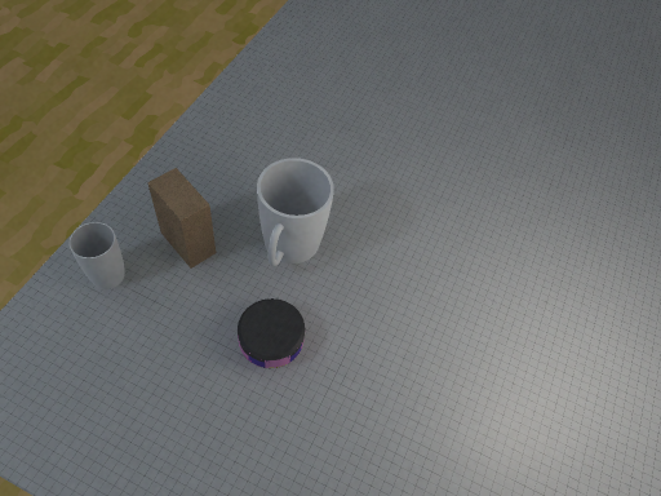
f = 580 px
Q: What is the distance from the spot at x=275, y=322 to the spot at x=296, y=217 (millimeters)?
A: 135
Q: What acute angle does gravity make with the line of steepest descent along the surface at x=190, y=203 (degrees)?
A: 90
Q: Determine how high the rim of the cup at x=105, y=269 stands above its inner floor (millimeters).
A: 83
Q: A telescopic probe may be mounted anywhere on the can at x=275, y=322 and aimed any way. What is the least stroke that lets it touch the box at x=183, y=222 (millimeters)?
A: 109
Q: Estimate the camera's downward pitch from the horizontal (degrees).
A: 56
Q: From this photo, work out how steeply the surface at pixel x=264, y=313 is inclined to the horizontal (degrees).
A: 0
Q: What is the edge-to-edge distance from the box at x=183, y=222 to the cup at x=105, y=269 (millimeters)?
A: 65
